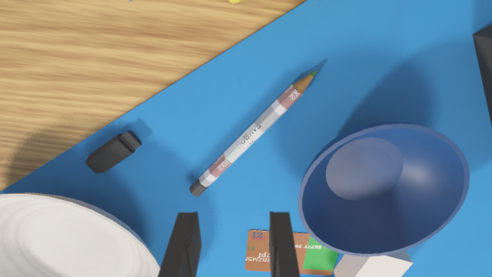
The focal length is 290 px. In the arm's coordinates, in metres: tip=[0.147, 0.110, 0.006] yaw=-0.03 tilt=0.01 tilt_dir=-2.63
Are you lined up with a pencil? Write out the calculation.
Pencil: pixel (251, 135)
Going straight down, the gripper lands at: (241, 129)
Error right in the image ≈ 0.007 m
Error up in the image ≈ 0.000 m
Image right, in the arm's axes = (cos(yaw), sin(yaw)) = (cos(-0.03), sin(-0.03)) = (1.000, -0.030)
Image up, in the arm's axes = (-sin(yaw), cos(yaw)) = (0.030, 1.000)
Move = error right × image right + error up × image up = 0.007 × (1.000, -0.030) + 0.000 × (0.030, 1.000) = (0.007, 0.000) m
Goal = tip + move = (0.147, 0.110) + (0.007, 0.000) = (0.154, 0.110) m
Length of the move = √(0.007² + 0.000²) = 0.007 m
Lined up (within 0.02 m)? 0.007 < 0.02, so yes
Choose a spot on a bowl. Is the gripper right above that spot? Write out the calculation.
Bowl: pixel (383, 188)
Going straight down, the gripper lands at: (241, 129)
Error right in the image ≈ 0.112 m
Error up in the image ≈ -0.052 m
Image right, in the arm's axes = (cos(yaw), sin(yaw)) = (cos(-0.03), sin(-0.03)) = (1.000, -0.030)
Image up, in the arm's axes = (-sin(yaw), cos(yaw)) = (0.030, 1.000)
Move = error right × image right + error up × image up = 0.112 × (1.000, -0.030) + (-0.052) × (0.030, 1.000) = (0.110, -0.055) m
Goal = tip + move = (0.147, 0.110) + (0.110, -0.055) = (0.257, 0.055) m
Length of the move = √(0.110² + (-0.055)²) = 0.123 m
Lined up (within 0.02 m)? 0.123 ≥ 0.02, so no
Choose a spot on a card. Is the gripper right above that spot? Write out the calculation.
Card: pixel (306, 250)
Going straight down, the gripper lands at: (241, 129)
Error right in the image ≈ 0.057 m
Error up in the image ≈ -0.125 m
Image right, in the arm's axes = (cos(yaw), sin(yaw)) = (cos(-0.03), sin(-0.03)) = (1.000, -0.030)
Image up, in the arm's axes = (-sin(yaw), cos(yaw)) = (0.030, 1.000)
Move = error right × image right + error up × image up = 0.057 × (1.000, -0.030) + (-0.125) × (0.030, 1.000) = (0.053, -0.127) m
Goal = tip + move = (0.147, 0.110) + (0.053, -0.127) = (0.200, -0.017) m
Length of the move = √(0.053² + (-0.127)²) = 0.138 m
Lined up (within 0.02 m)? 0.138 ≥ 0.02, so no
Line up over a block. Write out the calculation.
Block: pixel (373, 265)
Going straight down, the gripper lands at: (241, 129)
Error right in the image ≈ 0.108 m
Error up in the image ≈ -0.115 m
Image right, in the arm's axes = (cos(yaw), sin(yaw)) = (cos(-0.03), sin(-0.03)) = (1.000, -0.030)
Image up, in the arm's axes = (-sin(yaw), cos(yaw)) = (0.030, 1.000)
Move = error right × image right + error up × image up = 0.108 × (1.000, -0.030) + (-0.115) × (0.030, 1.000) = (0.105, -0.118) m
Goal = tip + move = (0.147, 0.110) + (0.105, -0.118) = (0.252, -0.008) m
Length of the move = √(0.105² + (-0.118)²) = 0.158 m
Lined up before the move (within 0.02 m)? 0.158 ≥ 0.02, so no
